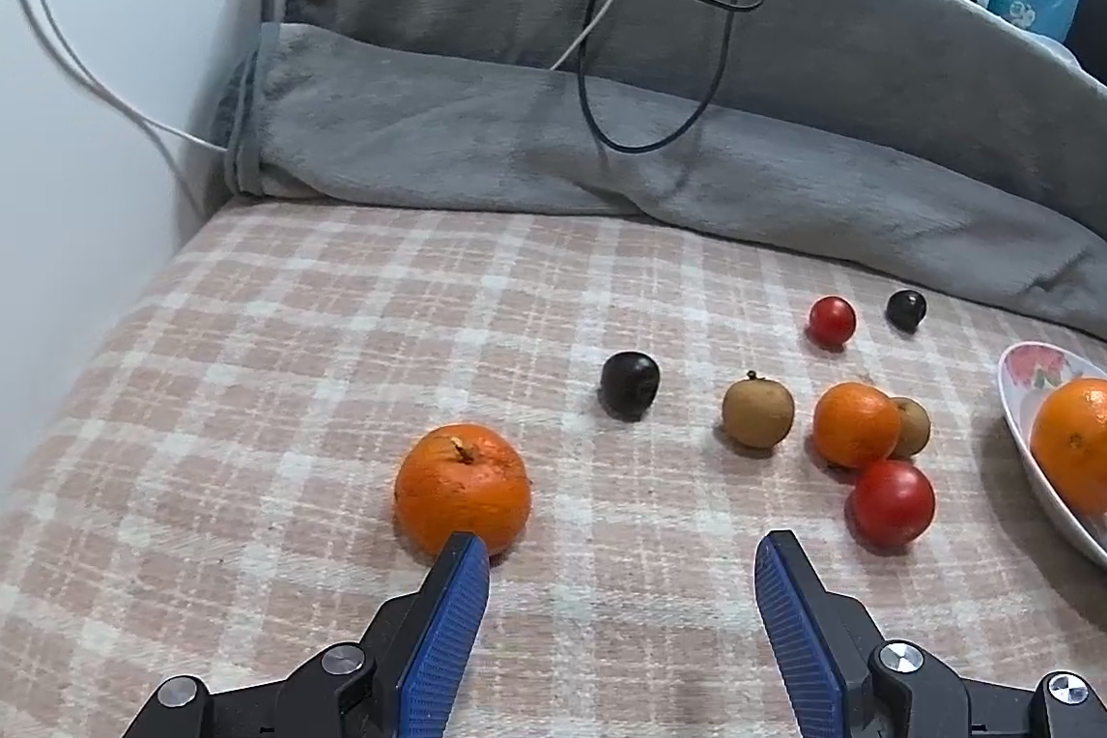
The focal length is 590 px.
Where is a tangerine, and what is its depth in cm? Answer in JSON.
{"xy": [856, 425], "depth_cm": 21.5}
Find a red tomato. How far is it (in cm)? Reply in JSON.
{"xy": [894, 496], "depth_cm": 19.4}
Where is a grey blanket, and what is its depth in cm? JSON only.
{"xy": [1060, 208], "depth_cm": 38.0}
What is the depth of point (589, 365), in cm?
24.6
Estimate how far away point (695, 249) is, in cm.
33.0
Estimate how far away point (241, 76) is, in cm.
24.7
